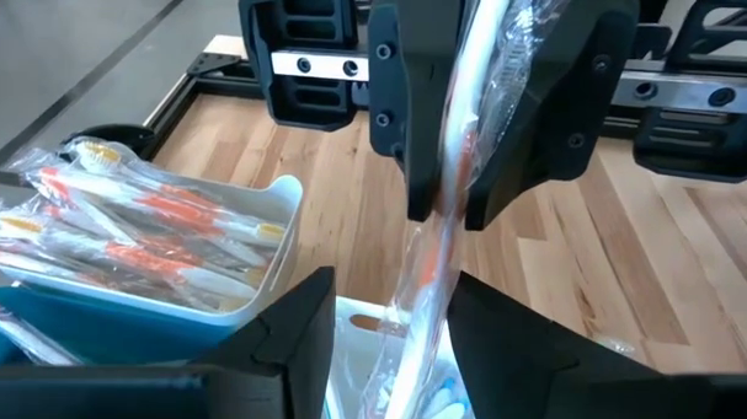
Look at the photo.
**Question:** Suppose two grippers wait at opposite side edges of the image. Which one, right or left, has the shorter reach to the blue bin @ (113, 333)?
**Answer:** left

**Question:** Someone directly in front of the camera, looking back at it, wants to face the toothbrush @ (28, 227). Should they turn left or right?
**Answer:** right

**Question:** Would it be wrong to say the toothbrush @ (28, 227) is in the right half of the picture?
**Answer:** yes

